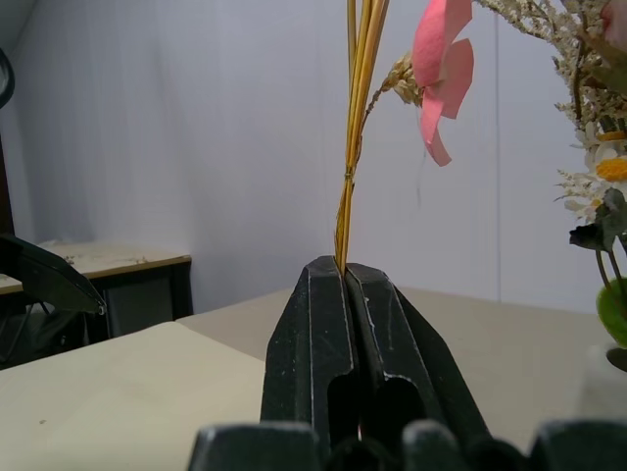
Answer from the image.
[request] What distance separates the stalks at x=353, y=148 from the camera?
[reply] ~95 mm
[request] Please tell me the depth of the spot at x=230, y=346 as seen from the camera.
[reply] ~569 mm
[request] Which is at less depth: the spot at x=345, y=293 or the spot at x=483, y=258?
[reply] the spot at x=345, y=293
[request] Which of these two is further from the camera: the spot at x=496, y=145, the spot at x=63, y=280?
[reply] the spot at x=496, y=145
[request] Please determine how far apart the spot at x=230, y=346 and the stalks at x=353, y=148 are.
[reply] ~524 mm
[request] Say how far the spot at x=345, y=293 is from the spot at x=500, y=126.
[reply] ~652 mm
